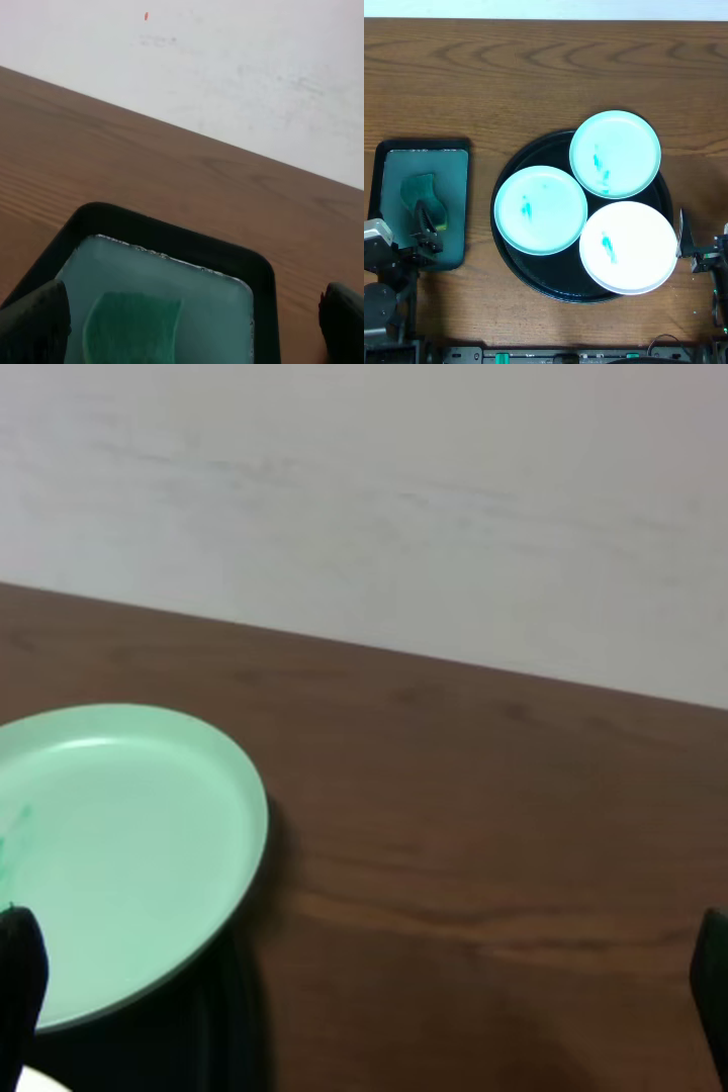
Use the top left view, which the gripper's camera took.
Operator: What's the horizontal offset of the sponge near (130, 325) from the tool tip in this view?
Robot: Roughly 0.045 metres to the left for the sponge near (130, 325).
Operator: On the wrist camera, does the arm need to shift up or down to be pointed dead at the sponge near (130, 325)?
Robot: Down, as the camera sees it.
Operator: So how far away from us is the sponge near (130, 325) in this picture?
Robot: Roughly 0.230 metres.
